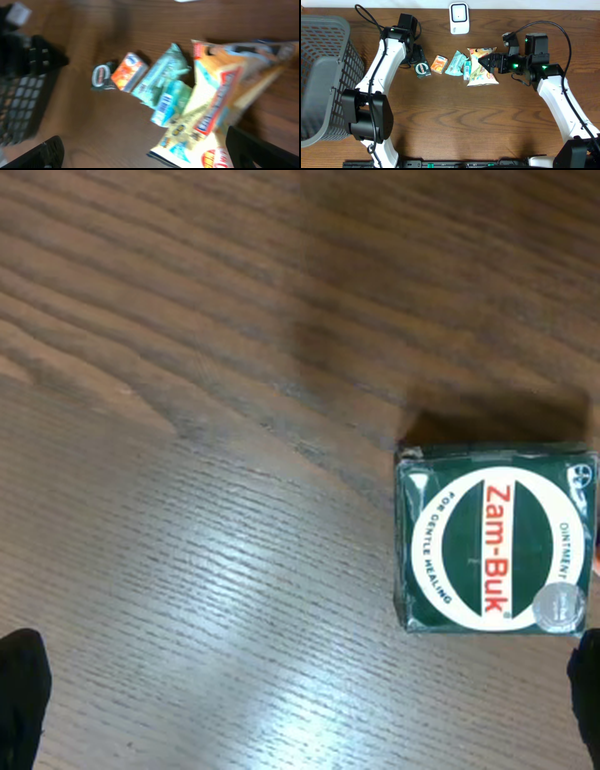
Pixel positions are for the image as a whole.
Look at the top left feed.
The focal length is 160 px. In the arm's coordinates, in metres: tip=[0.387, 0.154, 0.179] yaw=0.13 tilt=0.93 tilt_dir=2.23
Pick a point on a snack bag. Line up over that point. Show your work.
Snack bag: pixel (220, 112)
Going straight down, the gripper lands at: (192, 144)
Offset right in the picture ~ 0.032 m
Offset up in the picture ~ 0.032 m
Picture right, in the arm's axes = (cos(yaw), sin(yaw)) = (cos(0.13), sin(0.13)) = (0.992, 0.130)
Picture up, in the arm's axes = (-sin(yaw), cos(yaw)) = (-0.130, 0.992)
Move = offset right * picture right + offset up * picture up = 0.032 * (0.992, 0.130) + 0.032 * (-0.130, 0.992) = (0.028, 0.036) m
Goal = tip + move = (0.387, 0.154) + (0.028, 0.036) = (0.415, 0.190) m
Distance to move = sqrt(0.028**2 + 0.036**2) = 0.046 m
Lined up to begin with (within 0.02 m)? 0.046 >= 0.02, so no
